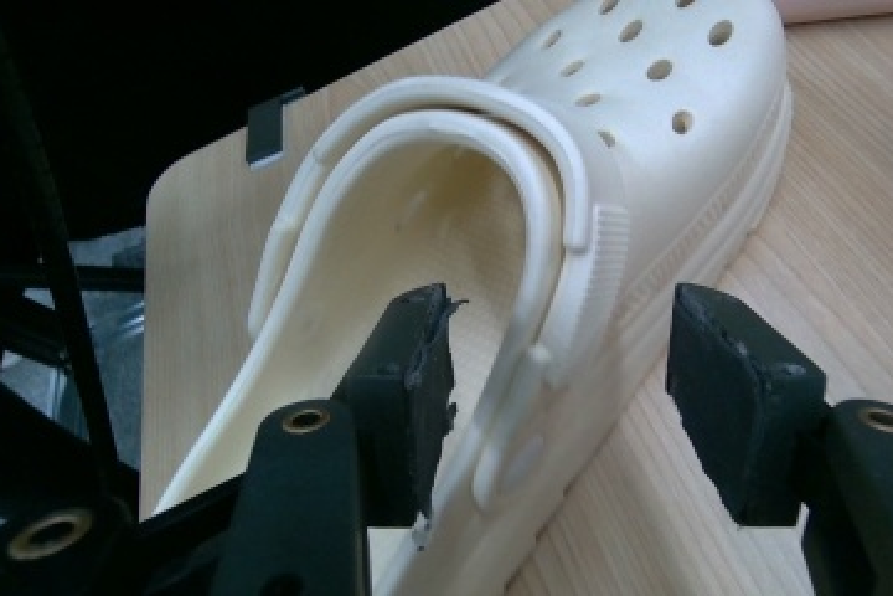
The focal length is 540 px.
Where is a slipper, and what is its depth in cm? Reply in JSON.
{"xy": [556, 185], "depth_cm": 10.1}
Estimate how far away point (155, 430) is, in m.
0.216
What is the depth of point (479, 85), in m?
0.102
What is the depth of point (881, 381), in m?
0.158
